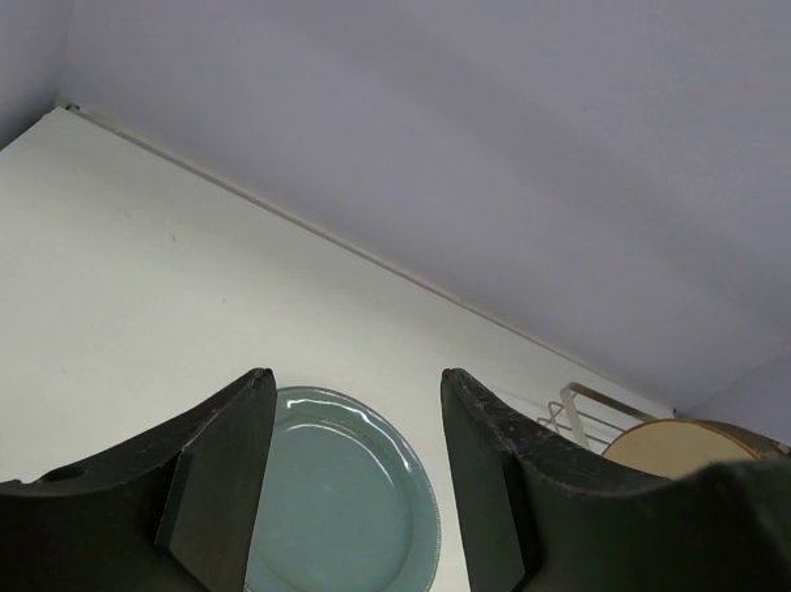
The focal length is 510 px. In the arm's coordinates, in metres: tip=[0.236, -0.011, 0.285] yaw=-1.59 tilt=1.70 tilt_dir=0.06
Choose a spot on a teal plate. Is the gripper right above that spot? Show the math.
Teal plate: pixel (344, 548)
Spot straight below the gripper: below the image
Gap right in the image ≈ 0.131 m
Gap up in the image ≈ 0.080 m
Image right, in the arm's axes = (cos(yaw), sin(yaw)) = (cos(-1.59), sin(-1.59)) = (-0.019, -1.000)
Image up, in the arm's axes = (-sin(yaw), cos(yaw)) = (1.000, -0.019)
Move = gap right · image right + gap up · image up = 0.131 · (-0.019, -1.000) + 0.080 · (1.000, -0.019) = (0.078, -0.133) m
New position = tip + move = (0.236, -0.011) + (0.078, -0.133) = (0.314, -0.144) m
Length of the move = √(0.078² + (-0.133)²) = 0.154 m
Lined up (within 0.02 m)? 0.154 ≥ 0.02, so no
